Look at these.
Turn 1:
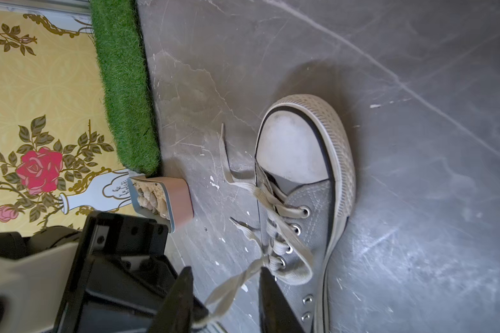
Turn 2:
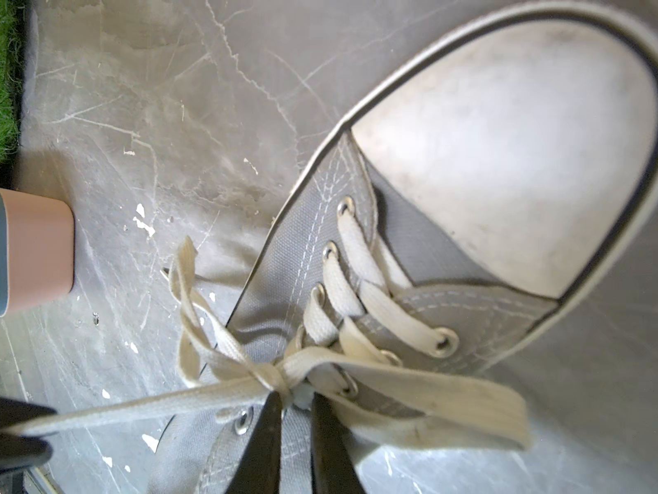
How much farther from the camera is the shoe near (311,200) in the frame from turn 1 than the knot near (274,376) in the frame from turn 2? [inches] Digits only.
3
